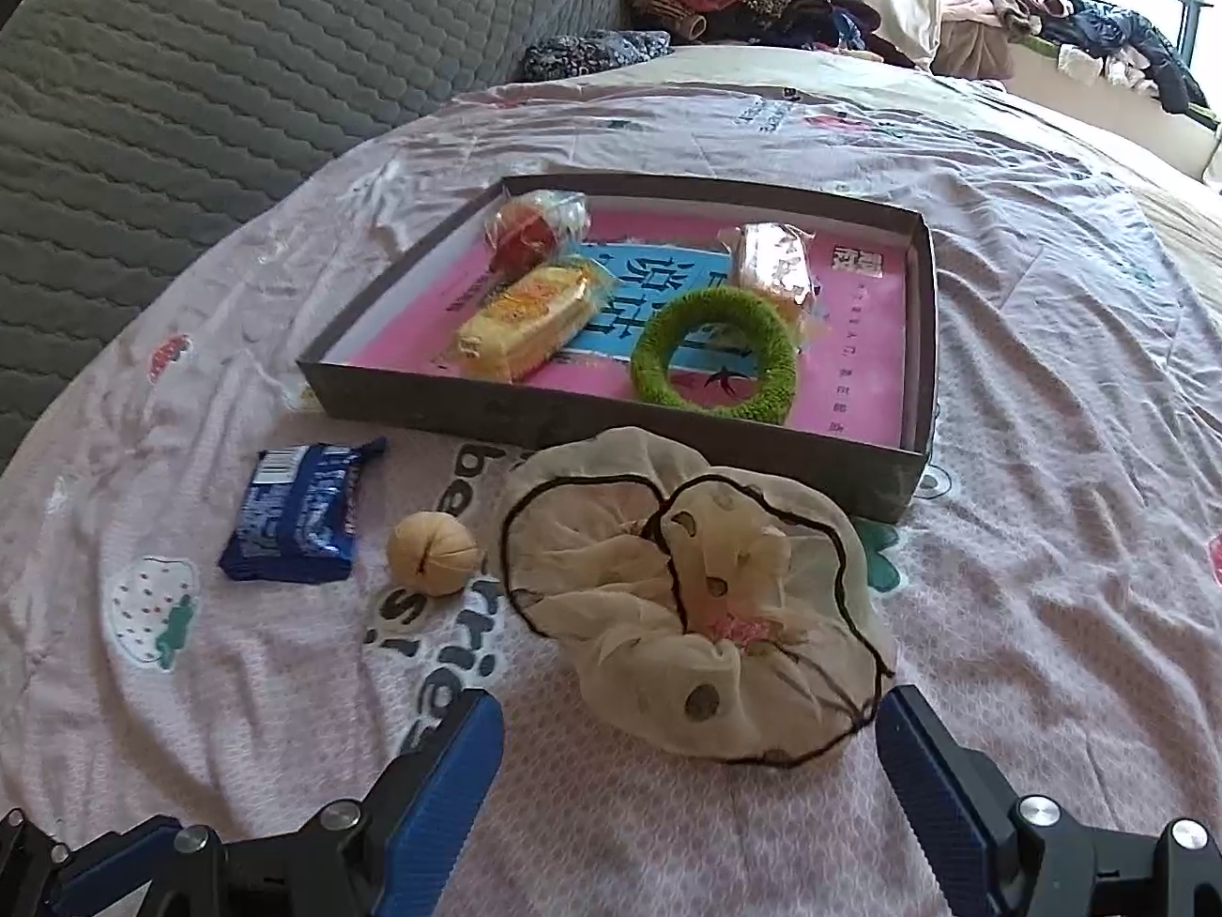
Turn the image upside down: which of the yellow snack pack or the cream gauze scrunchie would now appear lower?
The yellow snack pack
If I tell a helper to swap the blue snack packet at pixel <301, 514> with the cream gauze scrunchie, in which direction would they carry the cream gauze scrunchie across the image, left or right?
Left
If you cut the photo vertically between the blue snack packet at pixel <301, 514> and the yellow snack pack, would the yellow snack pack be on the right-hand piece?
Yes
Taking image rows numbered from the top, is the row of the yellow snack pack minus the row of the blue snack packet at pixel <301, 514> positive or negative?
Negative
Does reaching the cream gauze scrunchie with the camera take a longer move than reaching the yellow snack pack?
No
